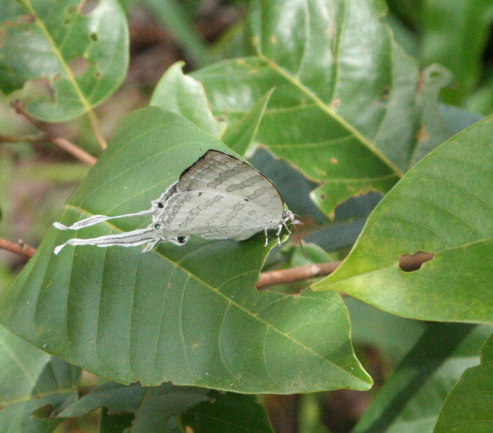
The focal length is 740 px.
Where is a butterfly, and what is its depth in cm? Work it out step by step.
Position in the image: (203, 207)
Edge pixels: (55, 248), (278, 191)
Apparent size = sqrt((278 - 55)**2 + (248 - 191)**2) = 230 px
True size ~ 3.5 cm
Depth = focal length * true size / apparent size = 740 * 3.5 / 230 = 11.3 cm
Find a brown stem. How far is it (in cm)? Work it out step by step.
Position in the image: (50, 136)
Edge pixels: (11, 105), (94, 163)
Apparent size = sqrt((94 - 11)**2 + (163 - 105)**2) = 101 px
True size ~ 2.0 cm
Depth = focal length * true size / apparent size = 740 * 2.0 / 101 = 14.7 cm
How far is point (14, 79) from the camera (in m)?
0.149
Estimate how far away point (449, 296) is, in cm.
9.5
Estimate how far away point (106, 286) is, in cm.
11.0
